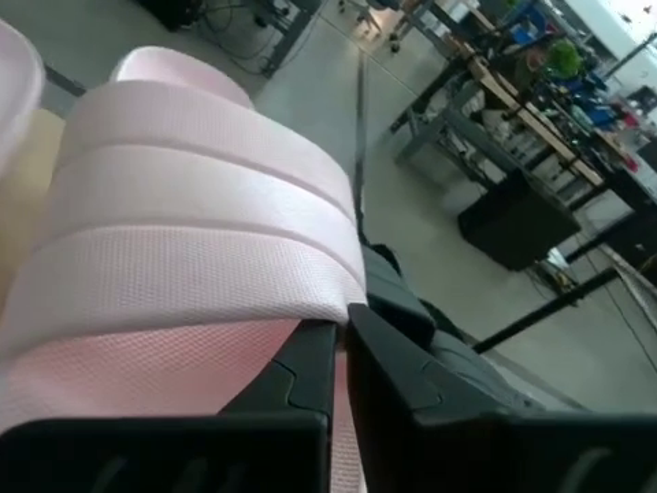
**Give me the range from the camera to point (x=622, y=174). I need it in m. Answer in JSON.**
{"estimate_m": 3.71}

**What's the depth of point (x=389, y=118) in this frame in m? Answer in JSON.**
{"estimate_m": 4.15}

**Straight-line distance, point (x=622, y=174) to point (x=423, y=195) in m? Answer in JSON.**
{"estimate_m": 1.65}

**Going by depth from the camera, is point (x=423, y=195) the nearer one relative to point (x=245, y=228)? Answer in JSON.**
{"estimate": false}

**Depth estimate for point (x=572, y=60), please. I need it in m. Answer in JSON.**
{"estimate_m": 3.04}

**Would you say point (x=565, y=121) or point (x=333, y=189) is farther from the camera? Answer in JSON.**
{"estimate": "point (x=565, y=121)"}

